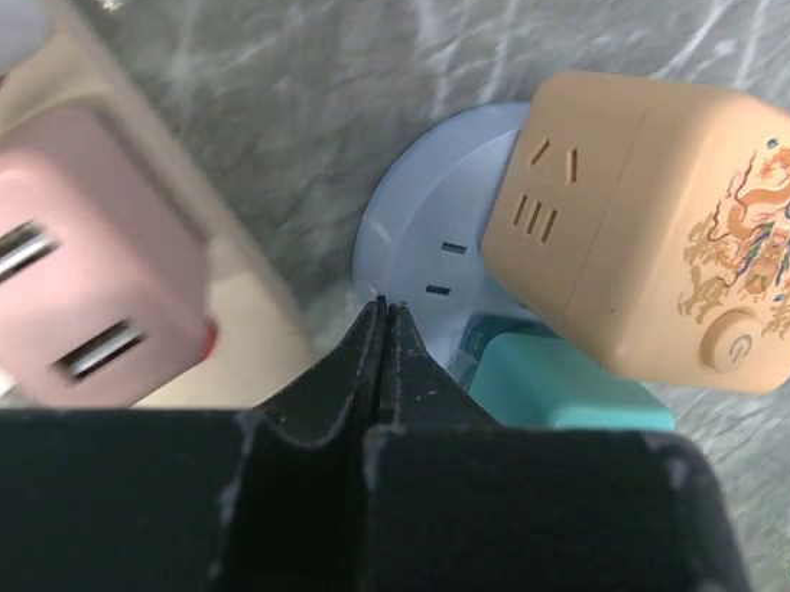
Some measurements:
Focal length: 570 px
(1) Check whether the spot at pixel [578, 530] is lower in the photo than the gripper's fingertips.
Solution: yes
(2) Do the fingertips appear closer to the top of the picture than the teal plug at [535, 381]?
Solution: yes
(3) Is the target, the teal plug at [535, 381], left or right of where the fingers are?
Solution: right
